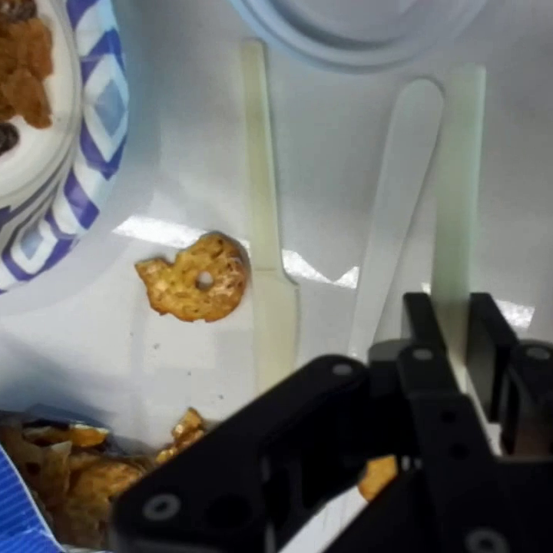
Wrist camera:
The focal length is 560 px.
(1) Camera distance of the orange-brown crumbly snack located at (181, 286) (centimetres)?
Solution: 21.6cm.
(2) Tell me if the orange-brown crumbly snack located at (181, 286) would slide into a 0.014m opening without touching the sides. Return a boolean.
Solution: False
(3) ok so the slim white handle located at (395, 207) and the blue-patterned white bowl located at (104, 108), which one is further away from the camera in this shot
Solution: The slim white handle.
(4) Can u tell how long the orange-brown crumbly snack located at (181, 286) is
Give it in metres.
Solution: 0.042m.
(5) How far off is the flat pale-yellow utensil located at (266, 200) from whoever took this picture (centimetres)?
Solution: 20.7cm.
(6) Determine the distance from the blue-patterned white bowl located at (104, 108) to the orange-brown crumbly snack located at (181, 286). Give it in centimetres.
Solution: 7.4cm.
